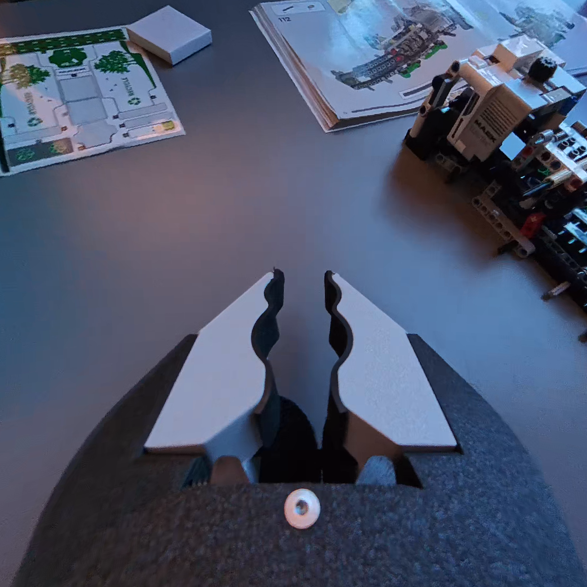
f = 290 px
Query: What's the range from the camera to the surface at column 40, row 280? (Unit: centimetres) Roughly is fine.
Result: roughly 17 centimetres
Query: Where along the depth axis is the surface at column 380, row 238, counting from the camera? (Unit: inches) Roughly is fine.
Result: roughly 8 inches
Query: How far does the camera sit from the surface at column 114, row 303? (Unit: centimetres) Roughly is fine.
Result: roughly 17 centimetres
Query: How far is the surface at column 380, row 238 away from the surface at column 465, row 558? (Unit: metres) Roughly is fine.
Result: roughly 0.18 metres
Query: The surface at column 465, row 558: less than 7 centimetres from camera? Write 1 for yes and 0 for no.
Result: 1
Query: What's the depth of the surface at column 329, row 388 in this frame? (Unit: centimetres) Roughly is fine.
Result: roughly 15 centimetres
